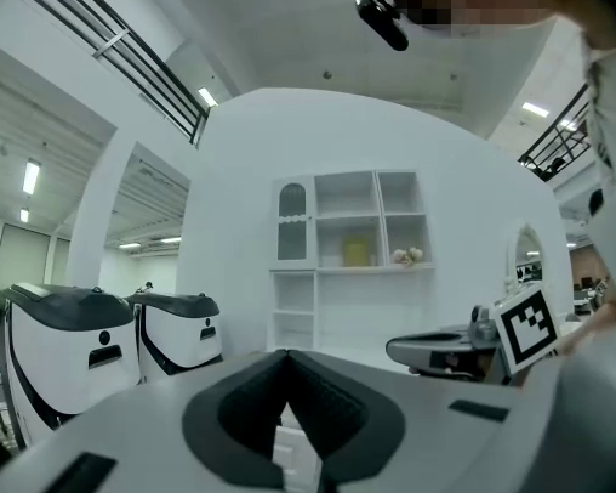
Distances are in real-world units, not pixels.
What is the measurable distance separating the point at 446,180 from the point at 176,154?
2486 mm

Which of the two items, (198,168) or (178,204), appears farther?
(178,204)

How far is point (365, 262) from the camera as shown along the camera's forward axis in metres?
1.166

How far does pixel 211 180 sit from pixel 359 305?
180.8 cm

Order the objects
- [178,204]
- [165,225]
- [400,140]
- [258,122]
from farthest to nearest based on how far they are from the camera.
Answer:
[165,225]
[178,204]
[258,122]
[400,140]

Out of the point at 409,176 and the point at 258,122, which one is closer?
the point at 409,176

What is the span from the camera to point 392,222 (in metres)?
1.124

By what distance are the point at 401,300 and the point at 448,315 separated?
34.1 cm

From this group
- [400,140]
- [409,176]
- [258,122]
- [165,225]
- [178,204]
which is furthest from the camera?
[165,225]

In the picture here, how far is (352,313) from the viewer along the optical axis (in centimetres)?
118.0

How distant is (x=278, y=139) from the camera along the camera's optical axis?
5.431ft

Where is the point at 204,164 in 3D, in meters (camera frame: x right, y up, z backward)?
(-1.150, 0.957, -1.798)

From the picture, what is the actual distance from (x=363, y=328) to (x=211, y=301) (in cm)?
103.1

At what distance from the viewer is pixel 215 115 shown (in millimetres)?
2040

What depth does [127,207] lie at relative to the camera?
2.300 m

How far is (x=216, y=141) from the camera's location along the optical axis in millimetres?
1863

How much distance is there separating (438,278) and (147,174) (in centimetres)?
309.9

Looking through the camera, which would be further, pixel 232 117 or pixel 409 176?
pixel 232 117

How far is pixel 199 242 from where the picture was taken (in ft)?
5.075

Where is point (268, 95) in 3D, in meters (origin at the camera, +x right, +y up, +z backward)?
(-0.435, 1.905, -1.916)

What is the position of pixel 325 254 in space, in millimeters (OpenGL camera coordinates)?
(124, -55, -1283)

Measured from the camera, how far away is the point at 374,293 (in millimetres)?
1191

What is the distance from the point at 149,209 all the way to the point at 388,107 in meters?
3.743
